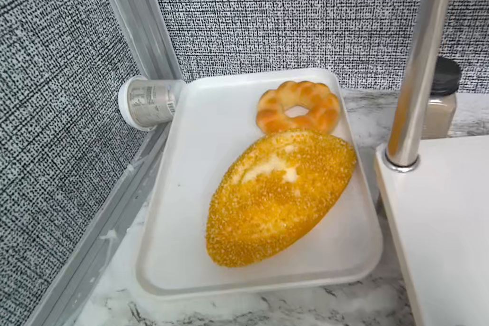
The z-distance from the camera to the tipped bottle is 0.416 metres.
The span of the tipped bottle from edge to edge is 0.075 metres.
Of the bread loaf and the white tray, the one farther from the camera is the white tray.
